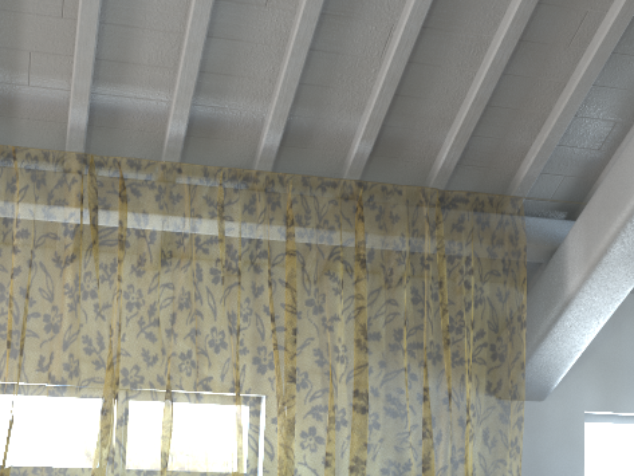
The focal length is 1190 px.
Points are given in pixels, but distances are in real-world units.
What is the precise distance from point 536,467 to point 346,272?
5.23 m

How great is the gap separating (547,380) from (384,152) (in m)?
1.64

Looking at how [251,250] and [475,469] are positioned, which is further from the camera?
[251,250]

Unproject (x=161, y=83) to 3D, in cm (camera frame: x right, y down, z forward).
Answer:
(-66, -66, 516)

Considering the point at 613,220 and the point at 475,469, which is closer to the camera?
the point at 613,220

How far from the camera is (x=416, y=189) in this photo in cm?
1151

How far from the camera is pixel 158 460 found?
10794 mm

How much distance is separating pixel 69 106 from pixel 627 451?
12.2ft

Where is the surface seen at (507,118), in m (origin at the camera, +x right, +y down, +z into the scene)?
(0.88, -0.55, 5.49)

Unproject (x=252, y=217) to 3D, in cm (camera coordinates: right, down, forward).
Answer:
(-60, -18, 1122)

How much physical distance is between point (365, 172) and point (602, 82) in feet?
3.86

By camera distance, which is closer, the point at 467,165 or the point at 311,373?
the point at 467,165

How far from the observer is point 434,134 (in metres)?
5.54

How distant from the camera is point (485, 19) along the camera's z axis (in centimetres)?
499

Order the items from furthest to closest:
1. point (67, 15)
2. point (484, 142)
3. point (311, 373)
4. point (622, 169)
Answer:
point (311, 373) > point (484, 142) > point (622, 169) > point (67, 15)

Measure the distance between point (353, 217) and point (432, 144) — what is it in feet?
18.8

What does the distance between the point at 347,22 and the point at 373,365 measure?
6.60 meters

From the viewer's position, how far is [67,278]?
1111 cm

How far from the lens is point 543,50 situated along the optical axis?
516cm

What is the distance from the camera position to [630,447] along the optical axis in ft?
22.2

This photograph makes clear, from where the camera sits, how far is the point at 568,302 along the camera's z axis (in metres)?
5.71

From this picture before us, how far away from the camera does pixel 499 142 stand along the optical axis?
18.4 feet

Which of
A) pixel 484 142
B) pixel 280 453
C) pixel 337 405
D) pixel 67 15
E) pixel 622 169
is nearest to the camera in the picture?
pixel 67 15
